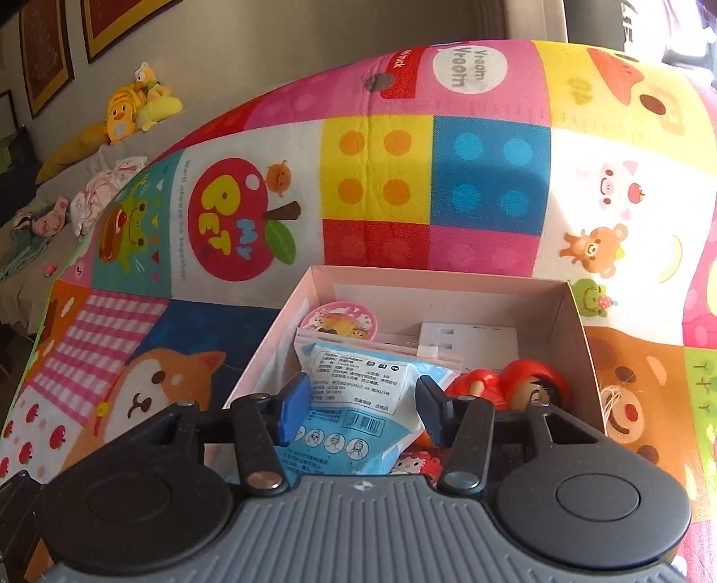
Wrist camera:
Between the point at (x=244, y=433) and the patterned mat near (x=489, y=180), the one more in the foreground is the point at (x=244, y=433).
Of the point at (x=110, y=97) and the point at (x=270, y=293), nearest the camera position is the point at (x=270, y=293).
By my estimate, the pink box near (x=575, y=324) is 183 mm from the camera.
The camera sees the point at (x=356, y=456) at a depth of 135 mm.
Checking the point at (x=173, y=460) against the point at (x=408, y=107), the one with less depth is the point at (x=173, y=460).
